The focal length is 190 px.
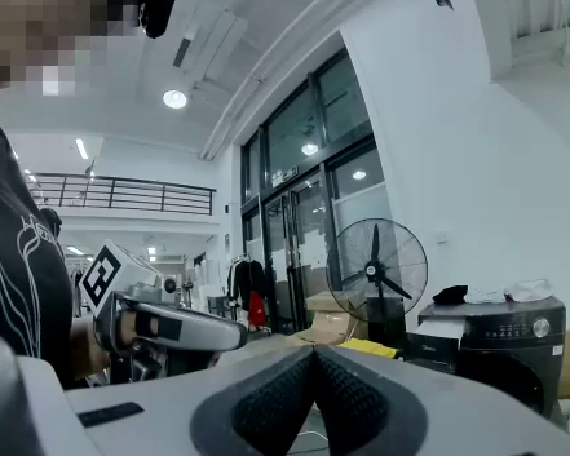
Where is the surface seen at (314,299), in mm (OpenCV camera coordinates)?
(318, 784, 2042)

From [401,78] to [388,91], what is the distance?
0.206 metres

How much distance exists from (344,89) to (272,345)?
4.554 m

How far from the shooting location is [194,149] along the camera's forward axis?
6344mm

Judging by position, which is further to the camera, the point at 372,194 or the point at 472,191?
the point at 372,194

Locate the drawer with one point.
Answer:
(441, 332)

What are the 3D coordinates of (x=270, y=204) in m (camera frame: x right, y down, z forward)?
(-0.306, -0.498, 4.210)

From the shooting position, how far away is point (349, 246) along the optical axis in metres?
1.595

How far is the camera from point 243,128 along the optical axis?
17.442 feet

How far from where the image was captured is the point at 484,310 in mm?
493

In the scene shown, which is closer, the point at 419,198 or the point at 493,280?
the point at 493,280

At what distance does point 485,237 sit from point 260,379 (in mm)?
1706

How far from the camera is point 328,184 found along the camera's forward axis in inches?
112.34

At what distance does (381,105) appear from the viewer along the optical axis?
1833 millimetres

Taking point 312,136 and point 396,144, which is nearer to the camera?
point 396,144

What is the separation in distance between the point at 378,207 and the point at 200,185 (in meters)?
5.608

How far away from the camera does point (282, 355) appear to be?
8.4 cm

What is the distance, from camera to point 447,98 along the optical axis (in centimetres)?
124.7
